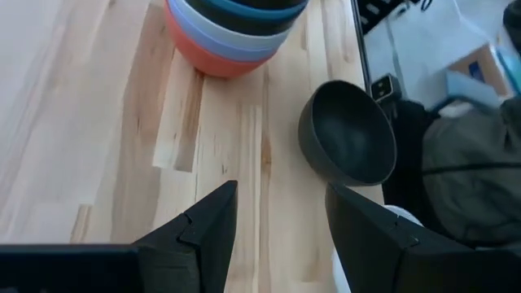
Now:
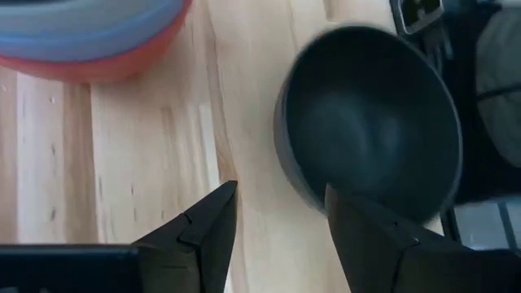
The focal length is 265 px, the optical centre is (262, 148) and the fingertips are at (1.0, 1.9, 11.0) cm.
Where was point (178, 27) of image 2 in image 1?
[259, 64]
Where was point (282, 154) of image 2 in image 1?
[303, 143]
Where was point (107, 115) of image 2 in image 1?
[209, 94]
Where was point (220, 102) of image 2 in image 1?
[267, 108]
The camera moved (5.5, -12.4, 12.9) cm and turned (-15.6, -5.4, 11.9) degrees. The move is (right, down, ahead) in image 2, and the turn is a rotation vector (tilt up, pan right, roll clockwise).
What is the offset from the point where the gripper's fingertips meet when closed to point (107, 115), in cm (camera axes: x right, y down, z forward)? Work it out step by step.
In image 1: (209, 94)
Lens distortion: small
Without the rotation = (209, 94) rotated by (15.6, 5.4, -11.9) degrees = (212, 26)
Parallax in x = 212 - 107 = 105 px
Pixels from centre = 212 - 262 = -50 px
Depth = (focal length × move right - pixels from centre × move ahead) / parallax = (265 × 5.5 - (-50) × 12.9) / 105 = (1457.5 - (-645)) / 105 = 2102.5 / 105 = 20.0 cm
Right of the camera = (x - centre x) × depth / focal length = (107 - 262) × 20.0 / 265 = -11.7 cm
Down from the camera = (y - centre y) × depth / focal length = (115 - 148) × 20.0 / 265 = -2.5 cm
Offset = (right, down, depth) - fingertips = (-11.7, -2.5, 20.0) - (1.0, 1.9, 11.0) = (-12.7, -4.4, 9.0) cm
Between the fingers? no
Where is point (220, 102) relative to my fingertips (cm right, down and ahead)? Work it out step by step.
In image 1: (267, 108)
Lens distortion: small
Without the rotation = (267, 108) rotated by (15.6, 5.4, -11.9) degrees = (276, 26)
Parallax in y = 26 - 102 = -76 px
Pixels from centre = 26 - 148 = -122 px
Depth = (focal length × move down - pixels from centre × move ahead) / parallax = (265 × (-12.4) - (-122) × 12.9) / (-76) = (-3286 - (-1573.8)) / (-76) = -1712.2 / (-76) = 22.5 cm
Right of the camera = (x - centre x) × depth / focal length = (220 - 262) × 22.5 / 265 = -3.6 cm
Down from the camera = (y - centre y) × depth / focal length = (102 - 148) × 22.5 / 265 = -3.9 cm
Offset = (right, down, depth) - fingertips = (-3.6, -3.9, 22.5) - (1.0, 1.9, 11.0) = (-4.6, -5.8, 11.5) cm
Between the fingers? no
